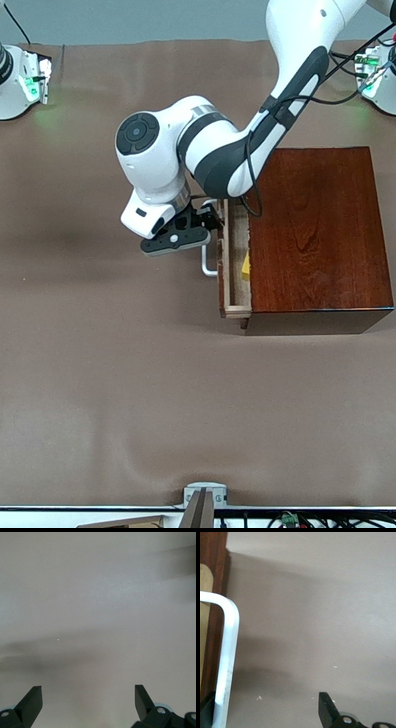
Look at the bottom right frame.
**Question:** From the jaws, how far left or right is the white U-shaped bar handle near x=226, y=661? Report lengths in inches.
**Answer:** Maybe 1.2 in left.

